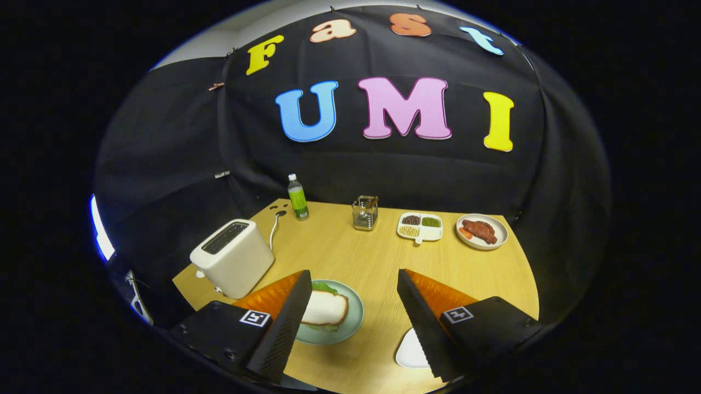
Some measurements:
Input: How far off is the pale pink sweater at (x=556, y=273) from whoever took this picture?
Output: I don't see the pale pink sweater anywhere in the frame.
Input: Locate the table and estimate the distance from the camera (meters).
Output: (x=356, y=263), 0.477 m
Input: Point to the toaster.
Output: (x=233, y=256)
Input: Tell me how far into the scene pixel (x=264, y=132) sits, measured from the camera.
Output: Somewhere near 0.810 m.
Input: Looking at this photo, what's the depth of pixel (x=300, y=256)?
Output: Looks like 0.516 m.
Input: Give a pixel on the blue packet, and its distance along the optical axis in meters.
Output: I don't see a blue packet.
